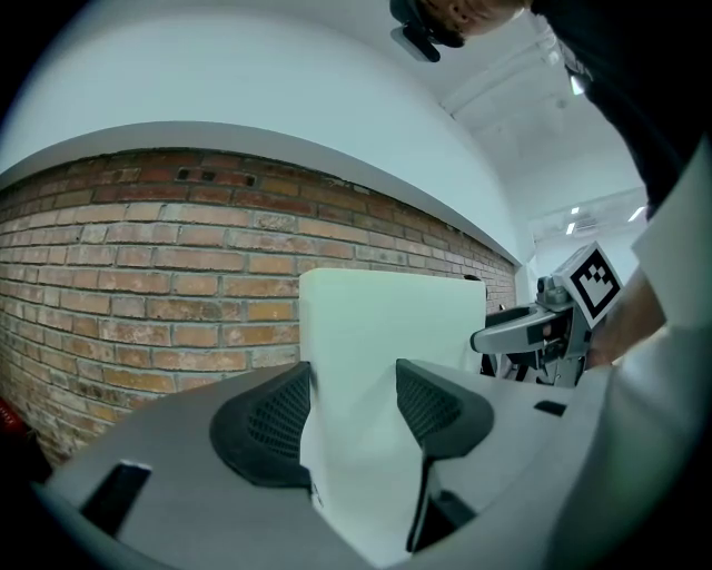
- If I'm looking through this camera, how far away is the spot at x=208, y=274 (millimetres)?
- 319 mm
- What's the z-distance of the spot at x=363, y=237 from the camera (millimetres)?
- 553 mm
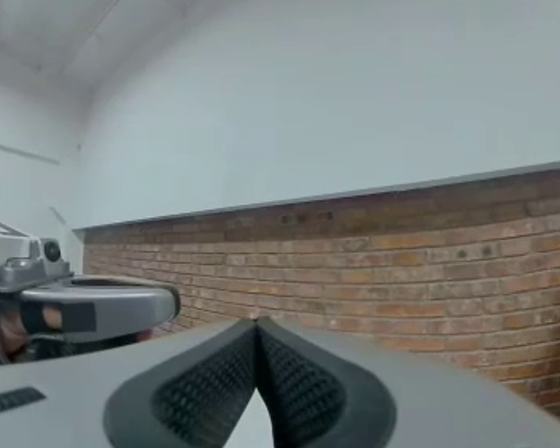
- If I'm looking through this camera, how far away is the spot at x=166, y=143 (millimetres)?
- 1259 mm
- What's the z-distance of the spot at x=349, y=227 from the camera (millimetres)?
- 900 mm
